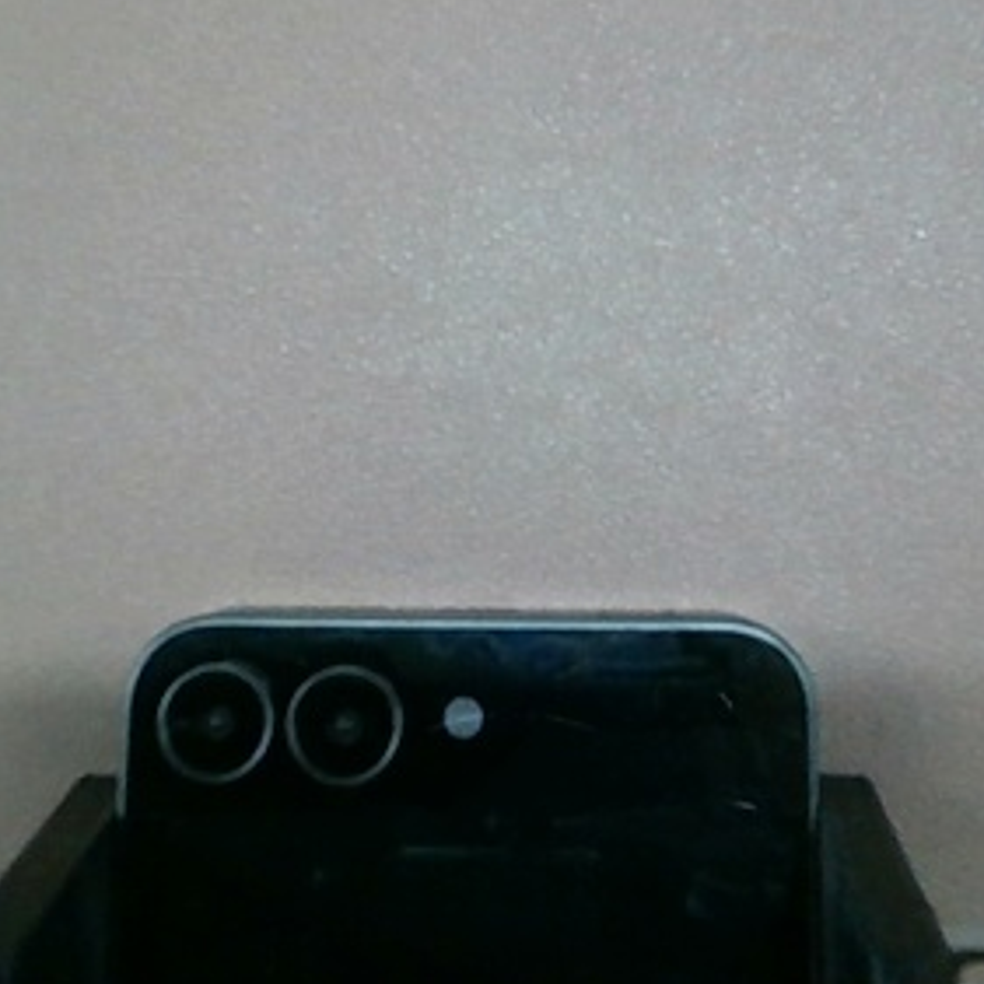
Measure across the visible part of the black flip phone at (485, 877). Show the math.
True size ≈ 7.0 cm
Edge pixels: (120, 877), (810, 877)
Apparent size = 810 - 120 = 690 px
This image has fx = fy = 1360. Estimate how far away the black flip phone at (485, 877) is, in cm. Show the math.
Depth = focal length * true size / apparent size = 1360 * 7.0 / 690 = 13.8 cm
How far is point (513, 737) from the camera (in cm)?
13.9
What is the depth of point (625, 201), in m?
0.160
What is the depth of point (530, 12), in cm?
16.3
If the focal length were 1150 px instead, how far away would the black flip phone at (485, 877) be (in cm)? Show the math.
Depth = focal length * true size / apparent size = 1150 * 7.0 / 690 = 11.7 cm
